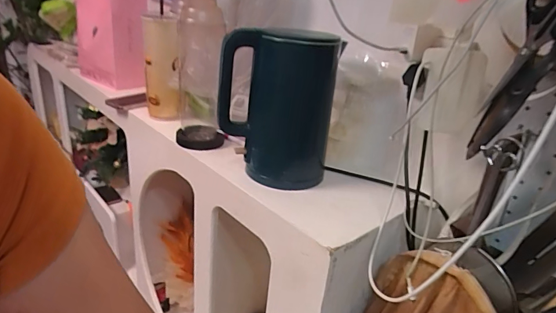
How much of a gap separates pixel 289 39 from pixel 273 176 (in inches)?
8.71

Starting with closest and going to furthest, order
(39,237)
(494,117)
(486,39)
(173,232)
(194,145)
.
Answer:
(39,237) < (494,117) < (486,39) < (194,145) < (173,232)

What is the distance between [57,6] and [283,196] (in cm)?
116.0

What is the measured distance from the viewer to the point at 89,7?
1.134 metres

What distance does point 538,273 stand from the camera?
1.806 ft

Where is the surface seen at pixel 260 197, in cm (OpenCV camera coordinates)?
(-2.9, 6.6, 60.8)

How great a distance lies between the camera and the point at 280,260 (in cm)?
58.9

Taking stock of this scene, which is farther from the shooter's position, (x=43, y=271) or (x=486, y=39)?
(x=486, y=39)

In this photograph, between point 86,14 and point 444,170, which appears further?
point 86,14

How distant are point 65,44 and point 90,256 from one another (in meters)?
1.428

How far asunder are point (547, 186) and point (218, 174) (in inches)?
19.31

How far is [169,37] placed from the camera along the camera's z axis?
2.515 ft

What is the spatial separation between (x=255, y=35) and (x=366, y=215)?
12.38 inches

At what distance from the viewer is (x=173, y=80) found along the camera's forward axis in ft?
2.793

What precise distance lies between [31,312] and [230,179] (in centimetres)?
46.0

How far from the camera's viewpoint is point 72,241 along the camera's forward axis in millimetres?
208

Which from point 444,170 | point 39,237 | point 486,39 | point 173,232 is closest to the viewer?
point 39,237

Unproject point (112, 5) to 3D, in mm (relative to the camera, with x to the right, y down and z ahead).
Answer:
(-473, -432, 1088)

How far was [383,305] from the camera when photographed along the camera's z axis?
590 mm

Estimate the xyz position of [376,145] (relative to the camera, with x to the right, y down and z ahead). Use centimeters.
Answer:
(17.8, -1.9, 69.4)

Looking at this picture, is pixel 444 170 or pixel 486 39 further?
pixel 444 170

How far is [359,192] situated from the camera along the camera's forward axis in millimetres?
652

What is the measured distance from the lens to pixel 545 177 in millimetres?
519
